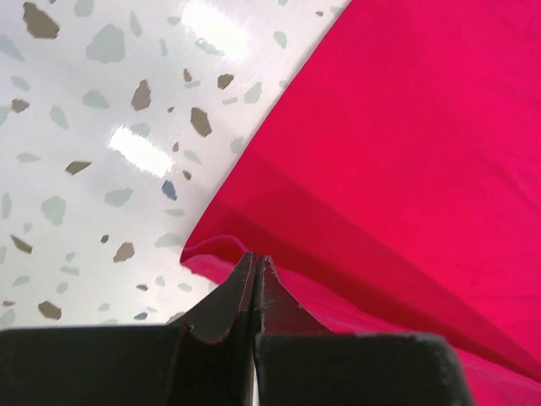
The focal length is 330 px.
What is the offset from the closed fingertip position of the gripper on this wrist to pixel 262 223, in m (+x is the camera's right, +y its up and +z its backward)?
(-0.003, 0.010, -0.115)

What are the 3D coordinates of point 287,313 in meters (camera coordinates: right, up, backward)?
(0.003, -0.027, -0.081)

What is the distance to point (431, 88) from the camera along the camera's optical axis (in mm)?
248

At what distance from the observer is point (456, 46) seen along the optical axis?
241 mm

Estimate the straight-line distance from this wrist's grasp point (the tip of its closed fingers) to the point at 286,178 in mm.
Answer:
117

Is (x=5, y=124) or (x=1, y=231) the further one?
(x=1, y=231)

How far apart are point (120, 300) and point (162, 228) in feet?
0.24

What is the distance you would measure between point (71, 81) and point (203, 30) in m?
0.09

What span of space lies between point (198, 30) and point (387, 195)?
187 millimetres

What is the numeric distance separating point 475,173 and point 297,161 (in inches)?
6.04

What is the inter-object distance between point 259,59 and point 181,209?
0.12 m

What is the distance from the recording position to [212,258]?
0.870ft

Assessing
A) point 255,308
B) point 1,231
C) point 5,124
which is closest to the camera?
point 255,308

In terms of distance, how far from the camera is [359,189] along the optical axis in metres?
0.27

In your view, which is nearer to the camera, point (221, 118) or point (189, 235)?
point (221, 118)

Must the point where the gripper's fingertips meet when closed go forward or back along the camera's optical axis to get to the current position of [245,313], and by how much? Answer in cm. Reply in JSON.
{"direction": "back", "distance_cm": 6.6}

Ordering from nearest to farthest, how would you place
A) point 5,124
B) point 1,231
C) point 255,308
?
point 255,308 → point 5,124 → point 1,231

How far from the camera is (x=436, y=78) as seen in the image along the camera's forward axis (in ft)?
0.81

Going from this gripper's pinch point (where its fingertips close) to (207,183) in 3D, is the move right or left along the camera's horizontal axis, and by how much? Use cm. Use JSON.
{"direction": "left", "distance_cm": 4.4}

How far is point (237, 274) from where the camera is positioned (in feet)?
0.37

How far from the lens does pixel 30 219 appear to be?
241mm

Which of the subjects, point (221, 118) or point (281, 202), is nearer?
point (221, 118)

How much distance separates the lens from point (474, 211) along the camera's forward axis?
28.5 centimetres

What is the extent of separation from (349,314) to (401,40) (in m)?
0.23

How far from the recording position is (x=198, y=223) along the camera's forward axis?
257mm

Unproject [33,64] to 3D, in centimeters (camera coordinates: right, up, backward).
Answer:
(-15.7, 9.1, -21.1)

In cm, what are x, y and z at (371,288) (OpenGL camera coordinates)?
(8.6, -7.4, -29.4)
